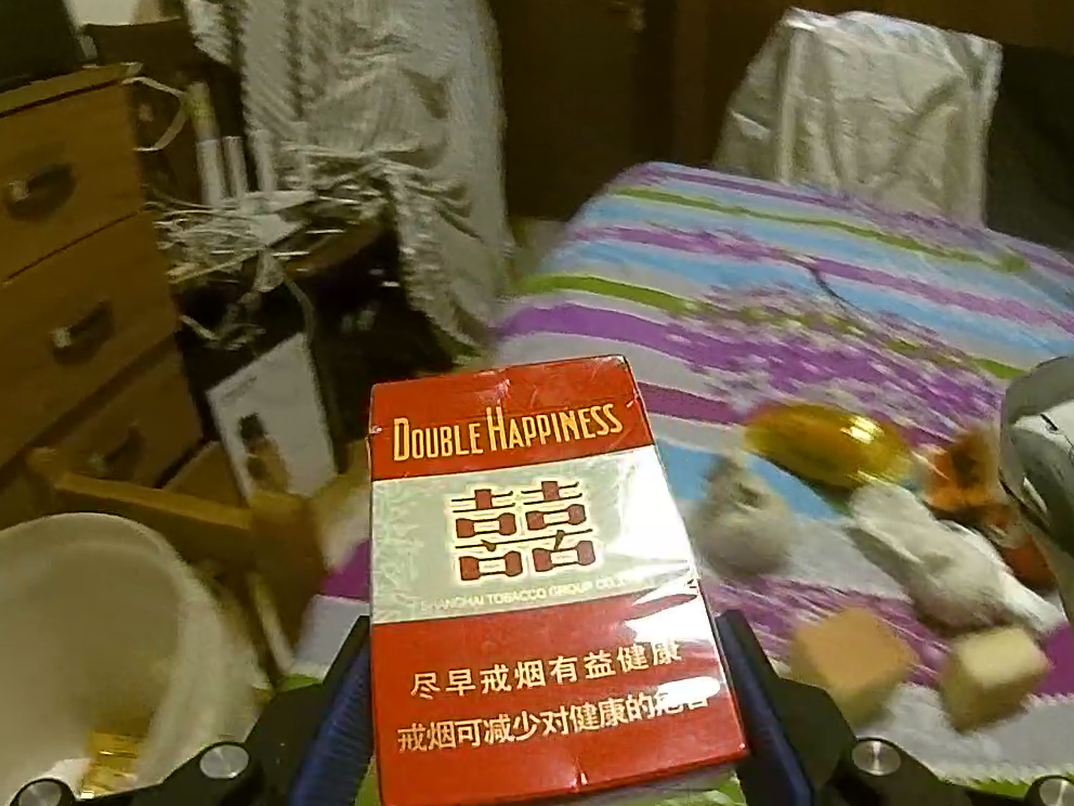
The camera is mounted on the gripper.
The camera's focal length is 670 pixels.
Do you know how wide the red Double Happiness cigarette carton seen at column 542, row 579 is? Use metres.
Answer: roughly 0.055 m
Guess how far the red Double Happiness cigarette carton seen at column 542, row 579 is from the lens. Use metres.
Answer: roughly 0.108 m
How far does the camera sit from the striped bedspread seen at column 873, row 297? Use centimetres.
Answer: roughly 70.4 cm
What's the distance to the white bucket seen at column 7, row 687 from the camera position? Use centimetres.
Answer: roughly 31.1 cm
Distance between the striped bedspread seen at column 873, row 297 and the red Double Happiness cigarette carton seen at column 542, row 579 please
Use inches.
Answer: roughly 29.2 in
